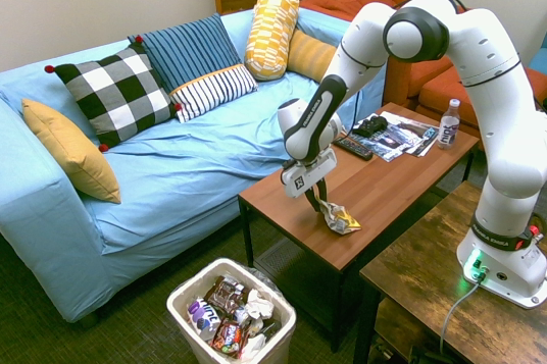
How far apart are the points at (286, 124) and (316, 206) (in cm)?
27.7
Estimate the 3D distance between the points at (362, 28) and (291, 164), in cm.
44.6
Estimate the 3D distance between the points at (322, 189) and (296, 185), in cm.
11.8
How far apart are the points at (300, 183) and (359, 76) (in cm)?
38.4
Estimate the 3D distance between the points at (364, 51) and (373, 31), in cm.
4.6
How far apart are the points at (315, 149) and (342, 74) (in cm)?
19.7
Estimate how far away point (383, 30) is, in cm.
82.9
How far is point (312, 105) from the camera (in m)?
0.937
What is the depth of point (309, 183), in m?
1.170
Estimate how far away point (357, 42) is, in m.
0.858
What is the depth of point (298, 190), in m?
1.140
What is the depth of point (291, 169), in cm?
113.4
